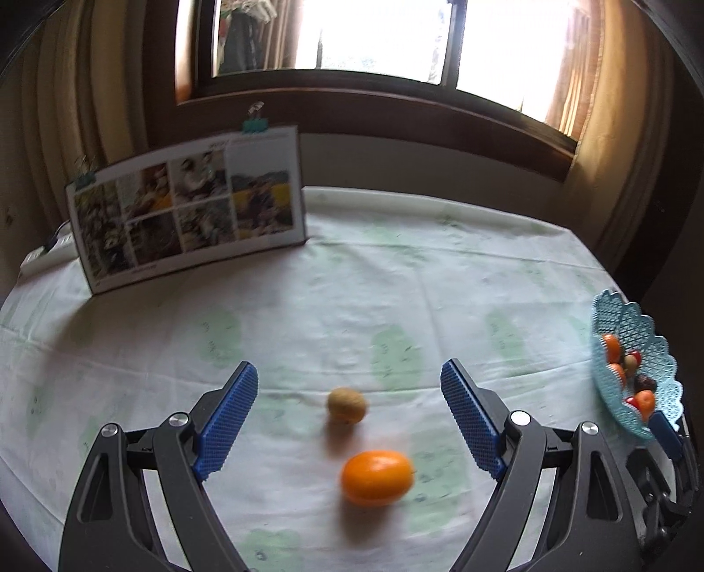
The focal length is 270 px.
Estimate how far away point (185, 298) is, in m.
0.242
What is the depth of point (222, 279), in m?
0.267
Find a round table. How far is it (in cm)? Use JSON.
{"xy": [397, 263], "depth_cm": 30.8}
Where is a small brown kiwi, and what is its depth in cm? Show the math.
Location: (346, 405)
Opposite edges: (326, 402), (367, 410)
Span in pixels = sqrt((367 - 326)**2 + (410 - 402)**2) = 42 px
Physical span ~ 2.7 cm
Distance from the camera = focal length * physical span / span in pixels = 270 * 2.7 / 42 = 17.4 cm
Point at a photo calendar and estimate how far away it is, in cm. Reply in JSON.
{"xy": [185, 210], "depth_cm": 24.6}
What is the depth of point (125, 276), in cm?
23.8
